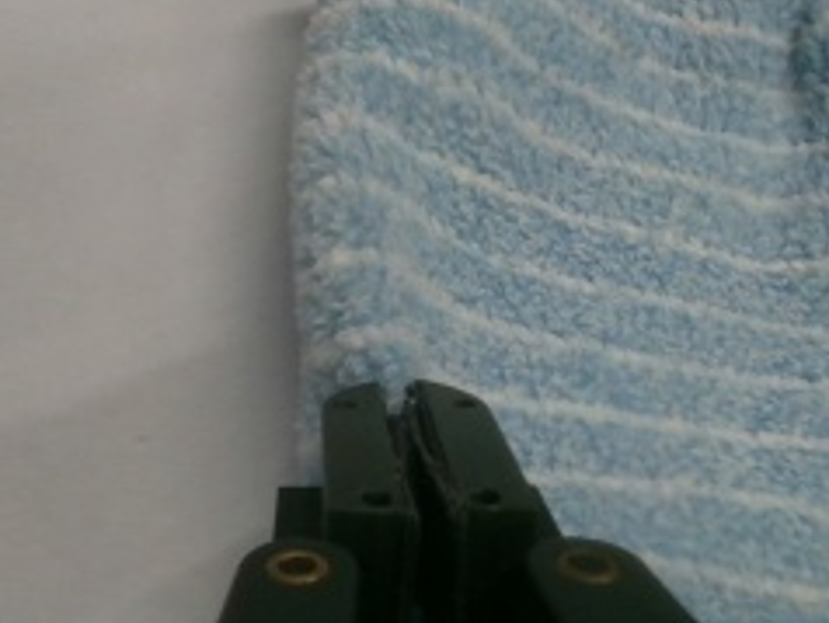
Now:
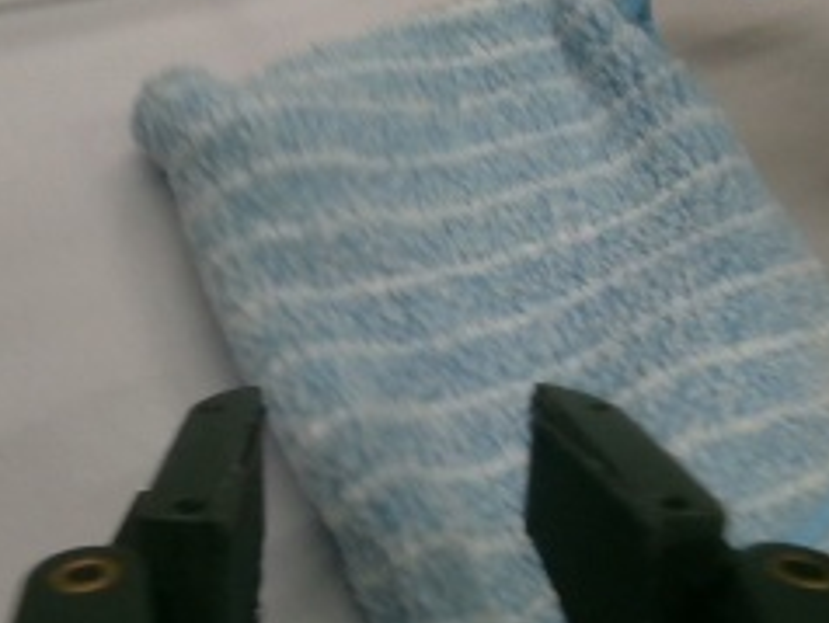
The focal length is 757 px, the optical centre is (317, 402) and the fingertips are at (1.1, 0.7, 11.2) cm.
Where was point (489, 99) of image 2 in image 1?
[670, 72]
